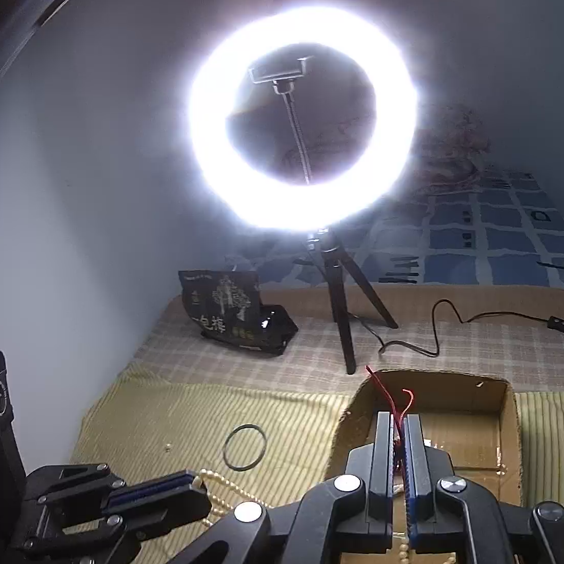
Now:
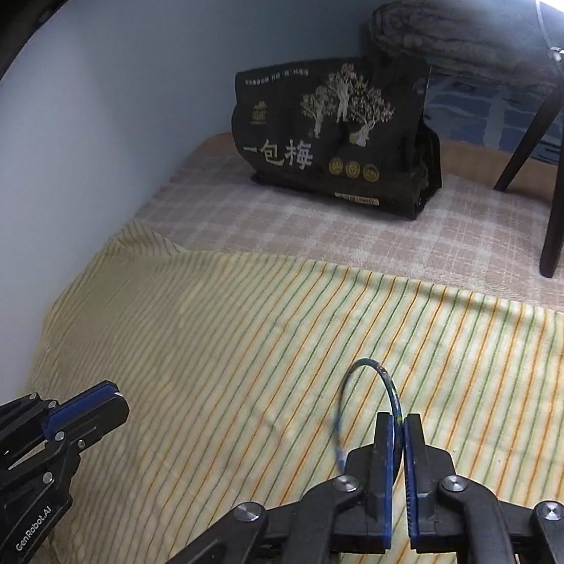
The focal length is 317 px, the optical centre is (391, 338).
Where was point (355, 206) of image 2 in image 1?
[251, 351]
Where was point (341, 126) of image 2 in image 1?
[232, 309]
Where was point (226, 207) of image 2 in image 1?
[188, 355]
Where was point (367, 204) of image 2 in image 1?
[255, 350]
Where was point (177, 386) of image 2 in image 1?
[169, 450]
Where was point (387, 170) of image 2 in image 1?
[256, 334]
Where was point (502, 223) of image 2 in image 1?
[327, 346]
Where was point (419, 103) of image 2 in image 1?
[258, 295]
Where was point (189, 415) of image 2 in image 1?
[175, 462]
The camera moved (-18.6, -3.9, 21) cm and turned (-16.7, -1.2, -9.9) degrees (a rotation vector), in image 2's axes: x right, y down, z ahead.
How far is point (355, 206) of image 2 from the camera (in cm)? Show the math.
Match in image 1: (251, 351)
Lens distortion: too large to triangulate
Depth by eye ~ 28.8 cm
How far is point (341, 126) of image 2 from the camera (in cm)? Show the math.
Match in image 1: (232, 309)
Lens distortion: too large to triangulate
Depth by eye ~ 22.9 cm
